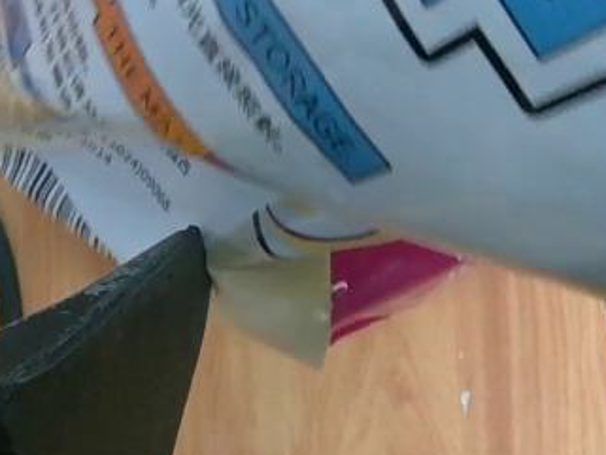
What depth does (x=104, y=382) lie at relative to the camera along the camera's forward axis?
104mm

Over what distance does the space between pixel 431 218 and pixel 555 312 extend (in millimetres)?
227

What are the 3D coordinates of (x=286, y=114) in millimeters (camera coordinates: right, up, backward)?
(-2, 12, -85)

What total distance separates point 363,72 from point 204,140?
30 millimetres

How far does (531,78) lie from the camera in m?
0.064

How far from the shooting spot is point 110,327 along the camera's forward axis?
0.344 feet

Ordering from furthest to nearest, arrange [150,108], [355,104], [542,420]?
[542,420], [150,108], [355,104]

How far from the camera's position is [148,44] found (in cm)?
9.5

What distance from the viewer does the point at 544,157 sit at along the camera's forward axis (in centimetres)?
6.7

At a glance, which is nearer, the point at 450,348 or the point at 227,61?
the point at 227,61

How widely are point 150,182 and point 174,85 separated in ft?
0.203

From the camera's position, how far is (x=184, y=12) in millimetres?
88

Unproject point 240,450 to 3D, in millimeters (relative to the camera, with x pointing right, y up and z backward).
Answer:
(-20, -77, -296)

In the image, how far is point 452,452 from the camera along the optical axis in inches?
11.55

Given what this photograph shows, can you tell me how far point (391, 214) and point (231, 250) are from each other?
0.072 meters

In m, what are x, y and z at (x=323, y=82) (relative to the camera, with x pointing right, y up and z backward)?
(0.002, 0.014, -0.079)

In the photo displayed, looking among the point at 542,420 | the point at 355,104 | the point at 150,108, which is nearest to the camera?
the point at 355,104

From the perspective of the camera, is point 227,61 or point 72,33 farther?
point 72,33

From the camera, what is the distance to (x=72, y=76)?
0.369ft

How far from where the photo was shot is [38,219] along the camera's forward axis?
0.298 meters

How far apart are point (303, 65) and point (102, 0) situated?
33 mm

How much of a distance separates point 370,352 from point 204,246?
15.6cm
